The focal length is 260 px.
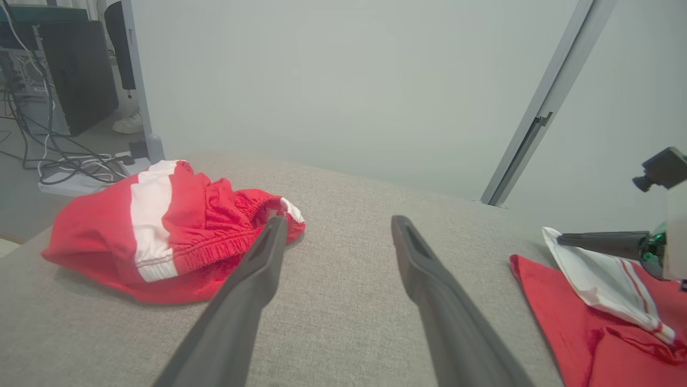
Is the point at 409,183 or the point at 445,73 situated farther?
the point at 409,183

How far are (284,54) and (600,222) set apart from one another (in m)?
0.96

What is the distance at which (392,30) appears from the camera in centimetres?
55.3

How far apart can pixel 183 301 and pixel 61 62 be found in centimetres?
148.2

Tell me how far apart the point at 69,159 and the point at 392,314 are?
1346mm

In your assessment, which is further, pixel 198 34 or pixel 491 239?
pixel 198 34

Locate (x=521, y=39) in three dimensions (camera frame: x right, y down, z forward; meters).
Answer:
(0.374, -0.350, 0.535)

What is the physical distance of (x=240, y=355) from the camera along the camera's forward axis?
0.06m

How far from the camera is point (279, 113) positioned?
26.44 inches

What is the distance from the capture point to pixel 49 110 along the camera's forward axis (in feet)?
3.30

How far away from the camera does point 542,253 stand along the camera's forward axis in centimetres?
32.6

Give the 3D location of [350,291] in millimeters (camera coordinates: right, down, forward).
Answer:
(6, 73, 228)

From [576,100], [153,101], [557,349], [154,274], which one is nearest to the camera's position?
[154,274]

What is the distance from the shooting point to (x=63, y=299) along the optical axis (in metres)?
0.19

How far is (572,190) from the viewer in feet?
2.26

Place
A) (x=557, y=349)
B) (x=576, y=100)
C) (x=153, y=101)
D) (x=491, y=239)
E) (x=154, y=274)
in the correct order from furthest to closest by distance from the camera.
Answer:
(x=153, y=101), (x=576, y=100), (x=491, y=239), (x=557, y=349), (x=154, y=274)

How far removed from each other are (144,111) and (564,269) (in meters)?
0.96

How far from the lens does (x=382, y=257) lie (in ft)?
0.88

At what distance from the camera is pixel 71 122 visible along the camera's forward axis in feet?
3.59

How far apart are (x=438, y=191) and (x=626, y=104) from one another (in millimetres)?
460

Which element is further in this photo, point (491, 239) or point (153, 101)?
point (153, 101)

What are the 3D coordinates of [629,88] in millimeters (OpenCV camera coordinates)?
(639, -263, 549)

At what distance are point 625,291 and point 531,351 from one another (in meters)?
0.15
